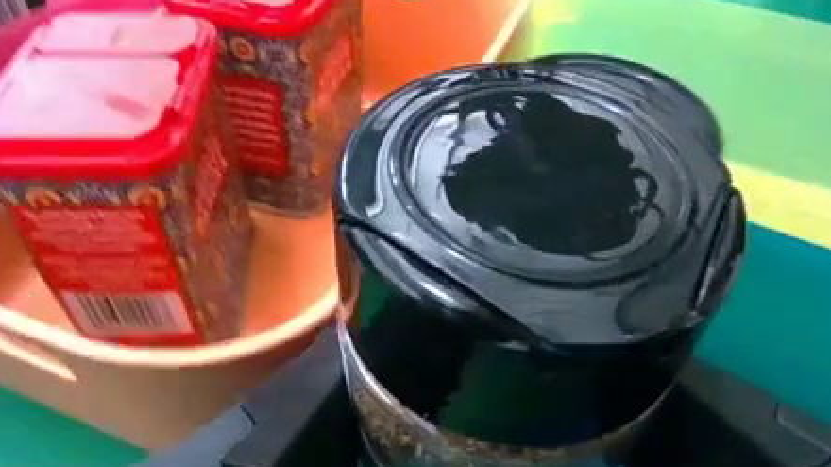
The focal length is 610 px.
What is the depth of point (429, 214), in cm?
6.4
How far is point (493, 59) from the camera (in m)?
0.179
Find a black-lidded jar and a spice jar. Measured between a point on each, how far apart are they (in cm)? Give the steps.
Black-lidded jar: pixel (541, 208), depth ≈ 6.6 cm
Spice jar: pixel (95, 142), depth ≈ 13.1 cm
Difference in the image plane ≈ 8.6 cm
Depth difference = 13.1 - 6.6 = 6.5 cm
Distance = √(difference in the image plane² + depth difference²) = √(8.6² + 6.5²) = 10.8 cm
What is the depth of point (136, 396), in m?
0.128
